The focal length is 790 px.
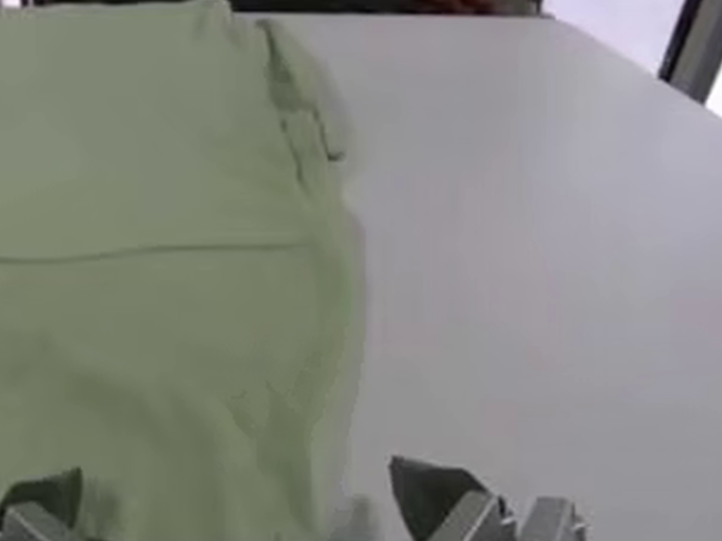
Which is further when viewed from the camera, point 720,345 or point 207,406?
point 720,345

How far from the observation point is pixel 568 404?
0.290 m

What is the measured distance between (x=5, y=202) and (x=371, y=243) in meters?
0.170

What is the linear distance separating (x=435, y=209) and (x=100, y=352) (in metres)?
0.189

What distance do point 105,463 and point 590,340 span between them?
0.192 m

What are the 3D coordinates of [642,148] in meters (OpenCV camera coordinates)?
(0.157, -0.069, 0.488)

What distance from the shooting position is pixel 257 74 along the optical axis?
51.1 centimetres

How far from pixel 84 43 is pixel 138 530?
1.319ft

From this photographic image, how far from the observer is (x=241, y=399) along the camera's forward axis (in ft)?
0.866

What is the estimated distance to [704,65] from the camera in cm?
120.6

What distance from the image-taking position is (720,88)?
2.310 m

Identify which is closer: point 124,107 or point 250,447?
point 250,447

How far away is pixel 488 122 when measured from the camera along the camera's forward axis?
498mm

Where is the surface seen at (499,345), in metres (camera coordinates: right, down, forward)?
(0.051, 0.029, 0.313)

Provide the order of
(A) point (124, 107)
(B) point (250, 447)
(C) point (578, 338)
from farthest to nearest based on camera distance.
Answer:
(A) point (124, 107), (C) point (578, 338), (B) point (250, 447)

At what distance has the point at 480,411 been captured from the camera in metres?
0.280

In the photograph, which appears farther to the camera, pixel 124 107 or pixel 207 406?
pixel 124 107

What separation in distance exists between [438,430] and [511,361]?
2.02 inches

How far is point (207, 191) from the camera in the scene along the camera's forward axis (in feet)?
1.249

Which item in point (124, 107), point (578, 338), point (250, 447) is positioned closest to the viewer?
point (250, 447)

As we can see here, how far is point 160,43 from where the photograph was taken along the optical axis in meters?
0.537

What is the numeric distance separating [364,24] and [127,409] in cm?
46.0

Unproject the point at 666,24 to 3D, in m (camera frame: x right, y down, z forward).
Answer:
(0.682, -0.558, 1.975)
